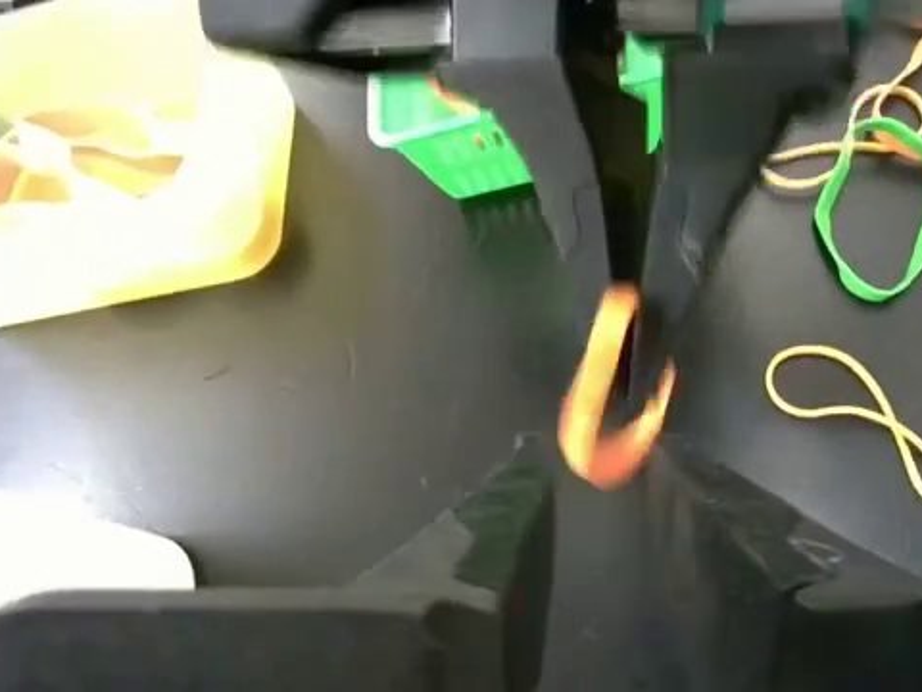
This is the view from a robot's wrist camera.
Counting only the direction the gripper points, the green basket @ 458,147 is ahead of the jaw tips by 14 cm.
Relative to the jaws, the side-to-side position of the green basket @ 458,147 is 4 cm to the left.
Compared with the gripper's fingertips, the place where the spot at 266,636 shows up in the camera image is lower.
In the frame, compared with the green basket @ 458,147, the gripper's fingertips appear lower.
